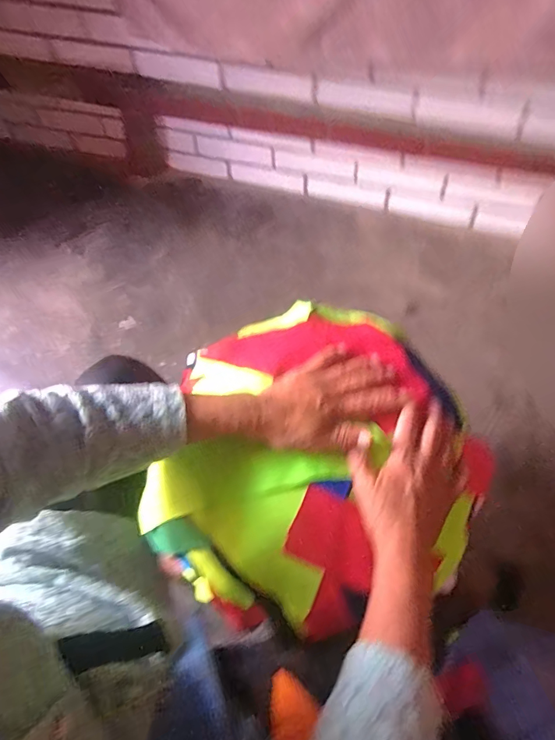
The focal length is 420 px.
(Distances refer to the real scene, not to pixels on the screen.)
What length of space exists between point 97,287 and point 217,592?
0.93m

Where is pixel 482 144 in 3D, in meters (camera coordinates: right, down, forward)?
(0.486, -0.535, 1.000)

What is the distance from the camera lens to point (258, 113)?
1.07 m

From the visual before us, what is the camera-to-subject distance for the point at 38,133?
135.6cm

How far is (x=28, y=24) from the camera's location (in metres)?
1.07

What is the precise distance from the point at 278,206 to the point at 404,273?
41.6 centimetres

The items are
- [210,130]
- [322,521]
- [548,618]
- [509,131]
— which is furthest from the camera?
[210,130]

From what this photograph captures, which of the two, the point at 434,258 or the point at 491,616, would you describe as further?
the point at 434,258

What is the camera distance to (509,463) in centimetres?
85.5

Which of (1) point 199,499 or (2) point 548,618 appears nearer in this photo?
(1) point 199,499

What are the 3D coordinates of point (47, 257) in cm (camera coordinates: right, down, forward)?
(-62.4, -30.6, 114.8)

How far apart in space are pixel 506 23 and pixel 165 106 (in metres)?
0.81

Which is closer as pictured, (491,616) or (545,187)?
(491,616)

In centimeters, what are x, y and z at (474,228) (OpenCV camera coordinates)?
(53.0, -37.9, 112.8)

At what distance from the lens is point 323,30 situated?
84.4 cm

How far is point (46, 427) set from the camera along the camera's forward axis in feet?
1.11

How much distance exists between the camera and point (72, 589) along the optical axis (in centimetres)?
43.0

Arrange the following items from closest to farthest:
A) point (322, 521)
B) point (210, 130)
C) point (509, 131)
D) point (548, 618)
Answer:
1. point (322, 521)
2. point (548, 618)
3. point (509, 131)
4. point (210, 130)

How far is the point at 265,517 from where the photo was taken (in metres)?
0.40

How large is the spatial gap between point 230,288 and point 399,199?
0.52 meters

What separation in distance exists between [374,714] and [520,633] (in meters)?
0.64

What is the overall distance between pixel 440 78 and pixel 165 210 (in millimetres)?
746

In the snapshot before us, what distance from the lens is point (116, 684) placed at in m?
0.34
